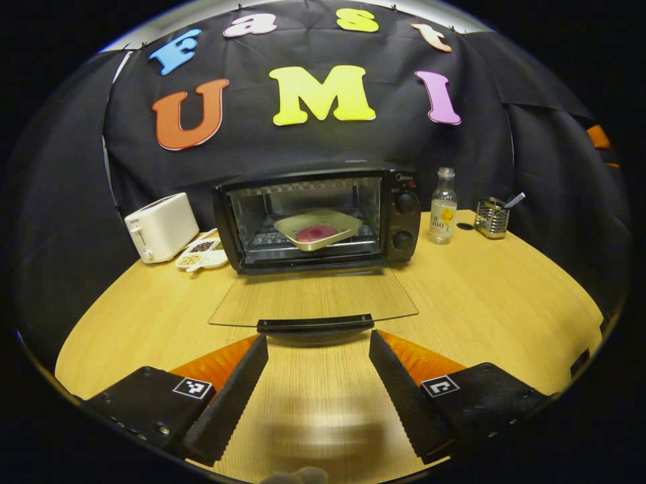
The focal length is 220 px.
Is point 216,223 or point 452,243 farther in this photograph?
point 452,243

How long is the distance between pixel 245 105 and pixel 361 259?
24.58 inches

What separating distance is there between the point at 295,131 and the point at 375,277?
0.525 meters

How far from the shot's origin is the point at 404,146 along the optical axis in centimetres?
59.8

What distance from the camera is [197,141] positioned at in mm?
529

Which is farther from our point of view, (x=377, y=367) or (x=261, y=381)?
(x=261, y=381)

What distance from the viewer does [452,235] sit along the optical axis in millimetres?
439

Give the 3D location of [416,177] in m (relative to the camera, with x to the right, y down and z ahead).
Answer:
(0.138, -0.109, 0.282)

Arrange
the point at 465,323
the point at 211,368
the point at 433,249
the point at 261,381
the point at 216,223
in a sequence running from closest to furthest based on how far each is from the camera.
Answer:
1. the point at 211,368
2. the point at 261,381
3. the point at 465,323
4. the point at 216,223
5. the point at 433,249

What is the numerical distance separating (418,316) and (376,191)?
0.216 m

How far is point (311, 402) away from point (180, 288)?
33.3 centimetres

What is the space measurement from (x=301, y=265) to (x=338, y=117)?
1.731 feet

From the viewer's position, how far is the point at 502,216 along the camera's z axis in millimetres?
376

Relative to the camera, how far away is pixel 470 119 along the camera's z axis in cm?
54.9

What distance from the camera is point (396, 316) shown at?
0.253m

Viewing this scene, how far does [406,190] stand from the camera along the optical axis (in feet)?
0.946

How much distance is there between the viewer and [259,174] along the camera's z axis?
341 millimetres

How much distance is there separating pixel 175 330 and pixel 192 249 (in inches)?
10.79

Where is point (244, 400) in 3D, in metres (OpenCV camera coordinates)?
(-0.041, 0.095, 0.078)

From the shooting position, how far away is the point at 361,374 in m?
0.181

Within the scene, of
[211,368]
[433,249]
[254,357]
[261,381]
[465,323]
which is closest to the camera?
[211,368]

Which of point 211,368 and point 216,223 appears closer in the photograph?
point 211,368

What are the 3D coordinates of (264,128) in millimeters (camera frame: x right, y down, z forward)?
(-176, -393, 548)
